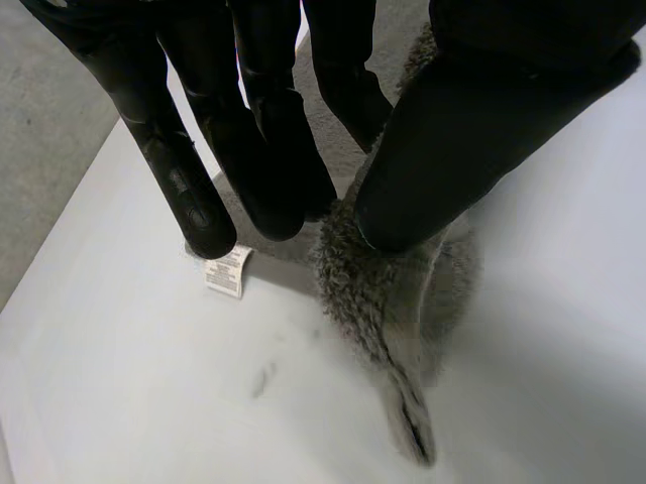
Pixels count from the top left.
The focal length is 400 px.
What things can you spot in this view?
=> A black robotic hand, a fuzzy grey cloth with a white label, a white surface and a grey floor.
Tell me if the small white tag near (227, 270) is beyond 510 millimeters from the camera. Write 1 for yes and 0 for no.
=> 0
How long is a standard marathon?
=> About 42.2 kilometres
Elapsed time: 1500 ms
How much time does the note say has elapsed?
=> 1500 ms
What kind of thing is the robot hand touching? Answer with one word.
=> Fabric
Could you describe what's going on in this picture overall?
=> A black robotic hand with several fingers reaches down over a white surface and appears to be pinching a fuzzy grey piece of fabric. The fabric has a small white label with printing on it, and a patch of grey floor shows in the corner.
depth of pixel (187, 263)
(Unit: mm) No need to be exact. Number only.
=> 376
